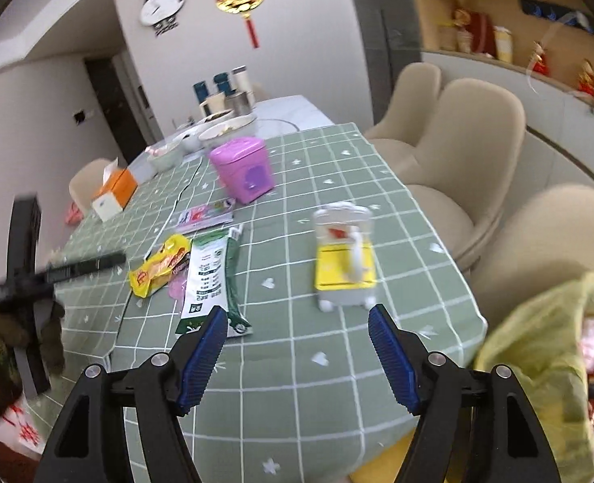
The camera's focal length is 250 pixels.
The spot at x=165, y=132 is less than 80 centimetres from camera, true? no
